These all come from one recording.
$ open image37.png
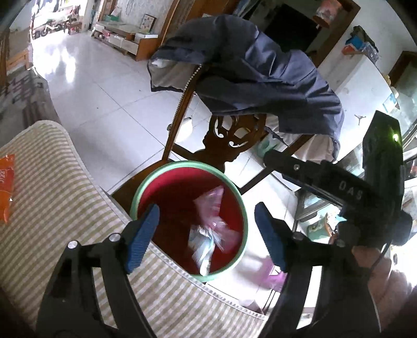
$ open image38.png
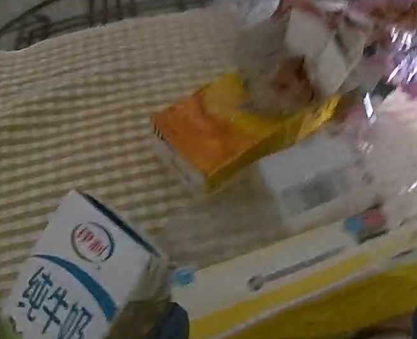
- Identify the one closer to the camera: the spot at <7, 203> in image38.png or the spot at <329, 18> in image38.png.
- The spot at <329, 18> in image38.png.
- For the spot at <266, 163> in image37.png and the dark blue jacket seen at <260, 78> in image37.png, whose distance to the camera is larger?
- The dark blue jacket seen at <260, 78> in image37.png.
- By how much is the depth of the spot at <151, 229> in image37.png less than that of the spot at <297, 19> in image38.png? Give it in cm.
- 8.3 centimeters.
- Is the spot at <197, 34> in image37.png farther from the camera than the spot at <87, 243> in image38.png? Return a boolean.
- True
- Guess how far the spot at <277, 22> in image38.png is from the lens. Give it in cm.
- Approximately 19.1 centimeters.
